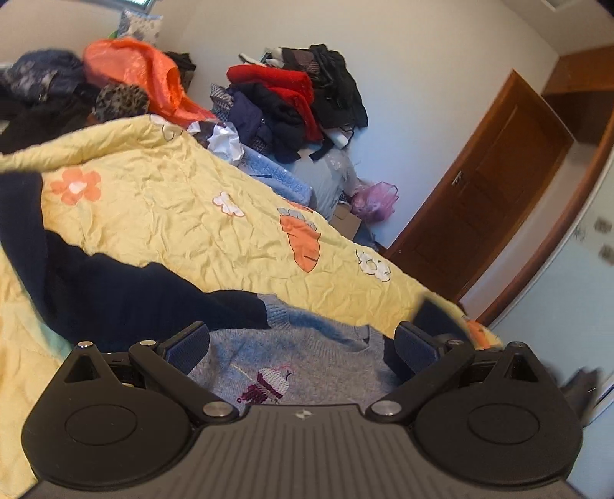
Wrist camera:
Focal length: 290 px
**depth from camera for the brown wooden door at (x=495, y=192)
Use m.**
1.987 meters

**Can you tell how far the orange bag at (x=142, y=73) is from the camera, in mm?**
592 millimeters

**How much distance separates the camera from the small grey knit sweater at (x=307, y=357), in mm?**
328 millimeters

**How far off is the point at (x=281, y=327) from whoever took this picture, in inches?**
13.1 inches

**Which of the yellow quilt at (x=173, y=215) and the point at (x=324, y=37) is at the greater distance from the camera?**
the point at (x=324, y=37)

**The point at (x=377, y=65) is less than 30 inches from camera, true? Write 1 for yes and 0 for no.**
0

